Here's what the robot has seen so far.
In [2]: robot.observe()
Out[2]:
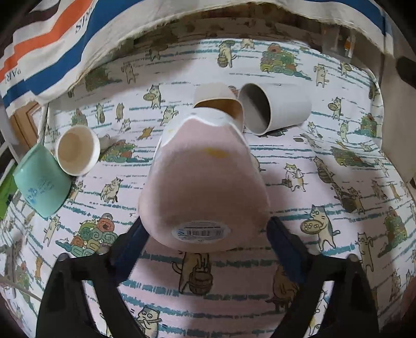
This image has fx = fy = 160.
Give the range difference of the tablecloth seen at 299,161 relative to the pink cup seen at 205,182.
approximately 111 millimeters
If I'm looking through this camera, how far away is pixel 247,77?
approximately 252 millimeters
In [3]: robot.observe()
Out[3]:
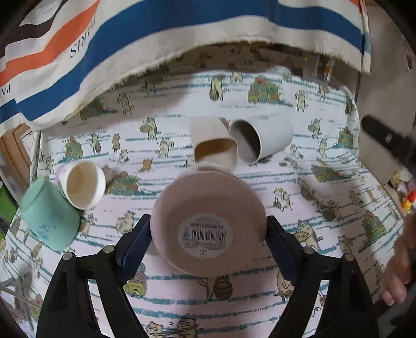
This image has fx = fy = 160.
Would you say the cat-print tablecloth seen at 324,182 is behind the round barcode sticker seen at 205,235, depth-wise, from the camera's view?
yes
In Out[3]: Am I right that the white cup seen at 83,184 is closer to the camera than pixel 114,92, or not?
yes
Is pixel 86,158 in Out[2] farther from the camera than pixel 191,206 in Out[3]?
yes
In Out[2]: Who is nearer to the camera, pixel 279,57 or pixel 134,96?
pixel 279,57
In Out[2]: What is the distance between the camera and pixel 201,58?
approximately 235 millimeters
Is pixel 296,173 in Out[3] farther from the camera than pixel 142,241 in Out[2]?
yes
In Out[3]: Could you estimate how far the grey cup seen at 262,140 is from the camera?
approximately 236 millimeters
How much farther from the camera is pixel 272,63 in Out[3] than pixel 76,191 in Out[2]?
168 millimeters
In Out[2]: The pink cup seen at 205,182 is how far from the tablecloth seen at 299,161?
approximately 168 millimeters
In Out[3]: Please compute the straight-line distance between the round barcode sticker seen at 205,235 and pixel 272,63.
approximately 474 millimeters
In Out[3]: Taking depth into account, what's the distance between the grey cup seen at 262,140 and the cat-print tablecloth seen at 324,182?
approximately 151 millimeters
